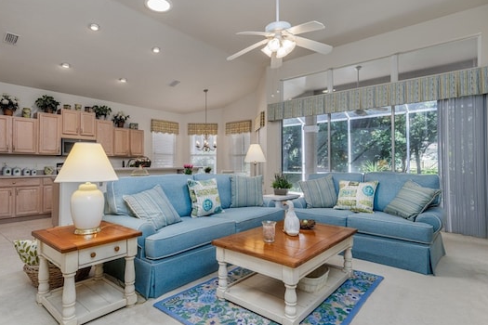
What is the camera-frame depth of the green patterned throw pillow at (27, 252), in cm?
235.2
